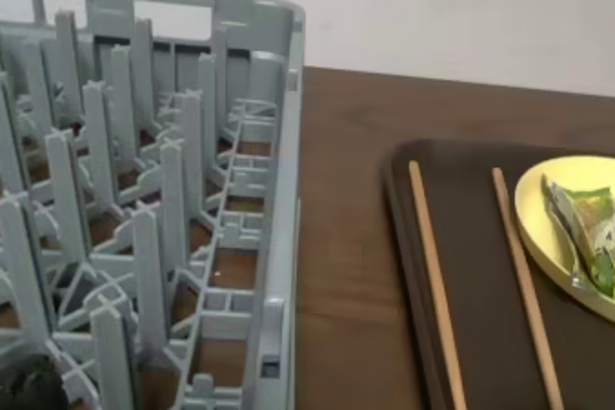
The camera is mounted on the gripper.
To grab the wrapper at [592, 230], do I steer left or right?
Right
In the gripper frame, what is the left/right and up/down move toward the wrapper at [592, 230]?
Right 16.8 centimetres and down 13.0 centimetres
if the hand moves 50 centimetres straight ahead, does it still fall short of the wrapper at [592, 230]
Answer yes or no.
No
